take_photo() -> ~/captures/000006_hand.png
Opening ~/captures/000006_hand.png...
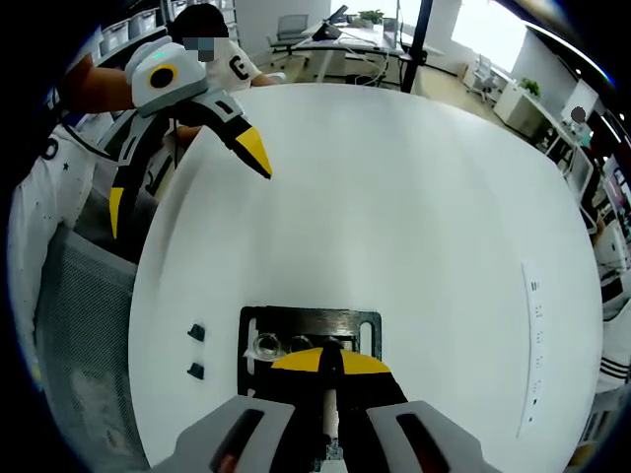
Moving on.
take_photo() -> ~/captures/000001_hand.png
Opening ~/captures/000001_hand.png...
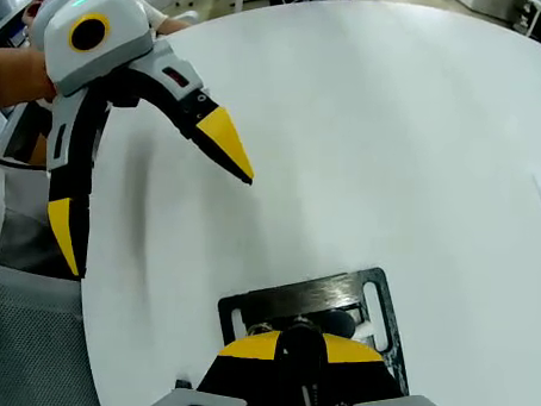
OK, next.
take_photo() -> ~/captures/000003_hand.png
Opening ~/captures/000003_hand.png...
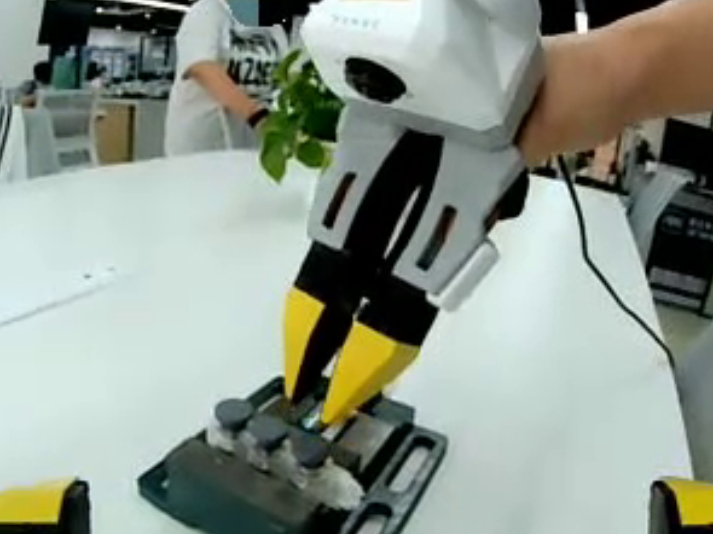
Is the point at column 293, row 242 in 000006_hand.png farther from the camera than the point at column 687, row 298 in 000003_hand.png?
no
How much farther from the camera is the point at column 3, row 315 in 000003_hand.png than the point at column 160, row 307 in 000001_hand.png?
8.3 in
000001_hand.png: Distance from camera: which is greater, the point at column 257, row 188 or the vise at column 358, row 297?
the point at column 257, row 188
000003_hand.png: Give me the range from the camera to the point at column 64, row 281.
20.1 in
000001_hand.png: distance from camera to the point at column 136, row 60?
5.6 in
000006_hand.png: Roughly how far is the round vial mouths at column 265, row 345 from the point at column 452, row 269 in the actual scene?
8.6 in
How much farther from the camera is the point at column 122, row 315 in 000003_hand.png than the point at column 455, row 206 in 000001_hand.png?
10.2 in
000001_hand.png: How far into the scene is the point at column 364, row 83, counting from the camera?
10.8 in
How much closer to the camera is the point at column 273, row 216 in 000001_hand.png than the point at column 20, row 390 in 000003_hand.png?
3.8 in
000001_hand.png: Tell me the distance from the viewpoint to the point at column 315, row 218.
8.5 in
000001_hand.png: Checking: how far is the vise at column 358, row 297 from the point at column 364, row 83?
10.0 in
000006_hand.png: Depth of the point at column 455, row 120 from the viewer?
14.3 in
